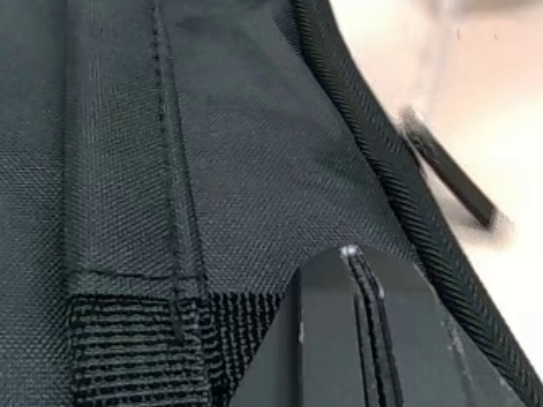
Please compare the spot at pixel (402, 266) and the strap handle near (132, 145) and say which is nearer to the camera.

The spot at pixel (402, 266), by the look of it.

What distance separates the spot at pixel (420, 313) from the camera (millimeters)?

Roughly 71 millimeters from the viewpoint.

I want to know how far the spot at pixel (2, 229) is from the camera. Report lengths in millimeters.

106 millimeters, roughly.

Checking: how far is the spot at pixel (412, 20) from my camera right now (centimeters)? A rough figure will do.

Roughly 21 centimeters from the viewpoint.

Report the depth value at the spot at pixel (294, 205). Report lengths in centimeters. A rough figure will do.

I'd say 12 centimeters.

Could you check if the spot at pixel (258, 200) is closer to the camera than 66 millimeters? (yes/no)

no

